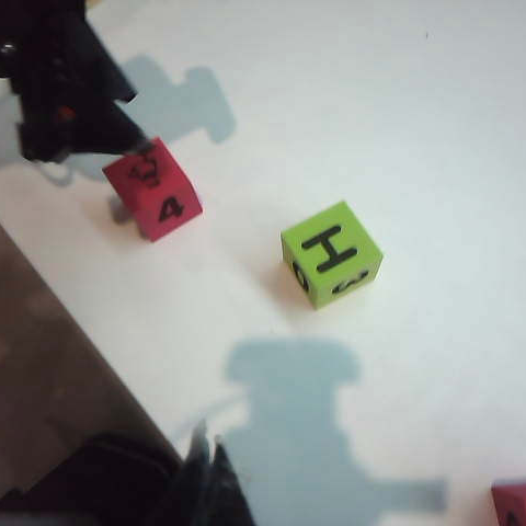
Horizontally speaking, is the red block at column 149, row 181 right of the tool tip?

No

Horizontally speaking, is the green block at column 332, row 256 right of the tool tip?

Yes

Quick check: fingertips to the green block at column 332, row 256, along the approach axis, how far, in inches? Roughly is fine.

9 in or so.

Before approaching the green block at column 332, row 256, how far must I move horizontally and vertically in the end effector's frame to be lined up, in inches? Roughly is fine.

It's 2 in right and 4 in down.

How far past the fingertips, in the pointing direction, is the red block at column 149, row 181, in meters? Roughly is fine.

Something like 0.28 m.

